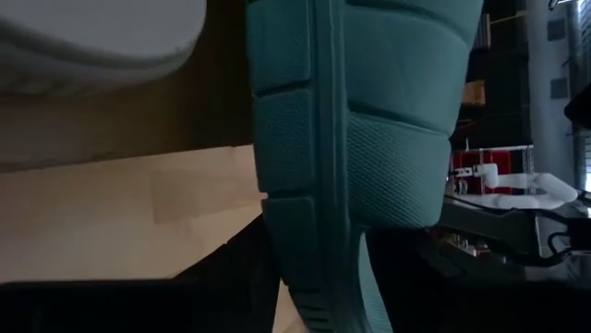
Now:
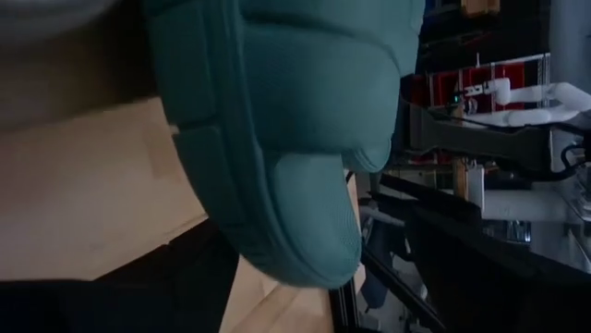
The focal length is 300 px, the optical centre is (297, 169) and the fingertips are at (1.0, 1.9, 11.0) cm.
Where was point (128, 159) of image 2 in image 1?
[134, 202]
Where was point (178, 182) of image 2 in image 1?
[177, 230]
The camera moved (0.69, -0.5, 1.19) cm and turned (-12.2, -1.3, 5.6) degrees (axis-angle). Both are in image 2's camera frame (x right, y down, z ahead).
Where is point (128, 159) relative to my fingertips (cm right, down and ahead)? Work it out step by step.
Same point in image 1: (134, 202)
Lens distortion: small
With the camera's turn undone = (134, 202) rotated by (12.2, 1.3, -5.6) degrees = (144, 153)
Disparity in x = 144 - 128 = 16 px
Pixels from centre = 144 - 297 = -153 px
Depth = (focal length * move right - pixels from centre * move ahead) / disparity = (300 * 0.69 - (-153) * 1.19) / 16 = (207 - (-182.07)) / 16 = 389.07 / 16 = 24.3 cm
Right of the camera = (x - centre x) * depth / focal length = (128 - 297) * 24.3 / 300 = -13.7 cm
Down from the camera = (y - centre y) * depth / focal length = (159 - 169) * 24.3 / 300 = -0.8 cm
From the fingertips = (right, down, depth) - fingertips = (-13.7, -0.8, 24.3) - (1.0, 1.9, 11.0) = (-14.7, -2.7, 13.3) cm
Between the fingers? no
